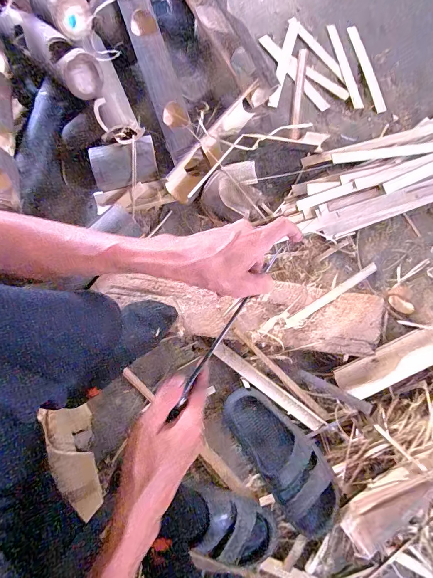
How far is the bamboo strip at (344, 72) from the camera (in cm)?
73.0
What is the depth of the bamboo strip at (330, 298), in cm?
60.6
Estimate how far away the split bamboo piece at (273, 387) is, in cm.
58.3
